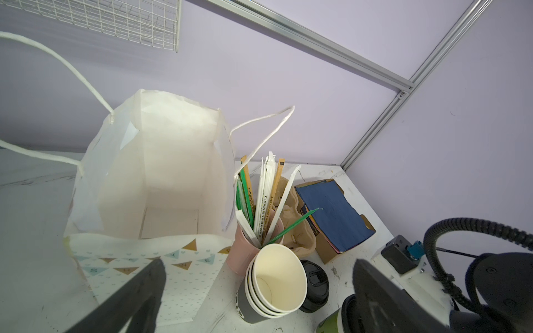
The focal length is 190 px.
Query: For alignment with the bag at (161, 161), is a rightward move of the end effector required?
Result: no
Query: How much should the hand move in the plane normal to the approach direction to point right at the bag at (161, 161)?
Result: 0.184 m left, then 0.062 m down
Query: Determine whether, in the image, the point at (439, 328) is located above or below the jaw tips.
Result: below
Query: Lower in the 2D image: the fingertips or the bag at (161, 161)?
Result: the fingertips
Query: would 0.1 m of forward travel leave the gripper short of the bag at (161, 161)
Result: yes
